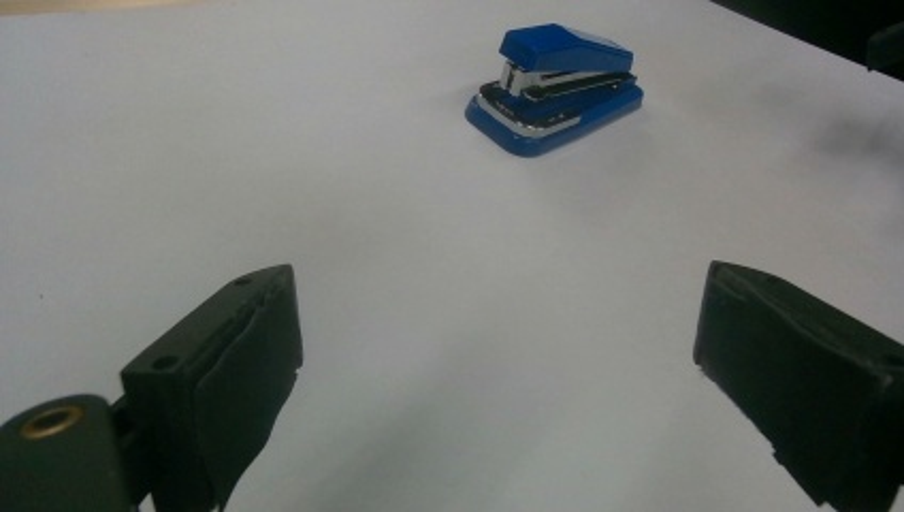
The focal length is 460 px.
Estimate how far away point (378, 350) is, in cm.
17.2
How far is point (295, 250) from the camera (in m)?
0.197
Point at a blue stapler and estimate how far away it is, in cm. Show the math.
Position in the image: (563, 90)
Opposite edges: (529, 154), (589, 36)
Size in pixels = sqrt((589 - 529)^2 + (154 - 36)^2) = 132 px
Real size: about 7.6 cm
Depth = focal length * real size / size in pixels = 460 * 7.6 / 132 = 26.5 cm
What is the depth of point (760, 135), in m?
0.335
